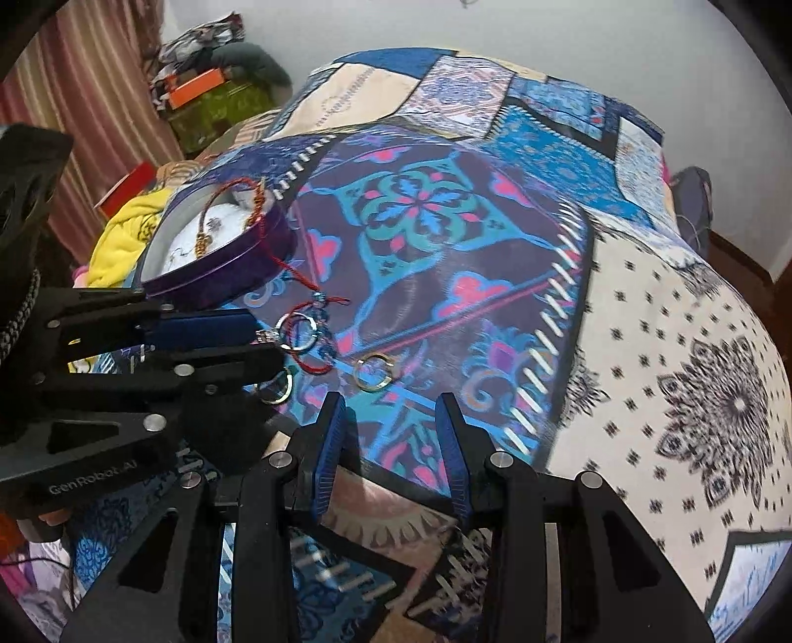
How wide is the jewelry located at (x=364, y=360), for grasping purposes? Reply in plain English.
The jewelry located at (x=364, y=360): about 21 millimetres.
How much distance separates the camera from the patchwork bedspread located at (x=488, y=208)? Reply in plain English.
Estimated at 164 millimetres.
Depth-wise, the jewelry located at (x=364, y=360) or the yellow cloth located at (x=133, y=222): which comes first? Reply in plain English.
It looks like the jewelry is nearer.
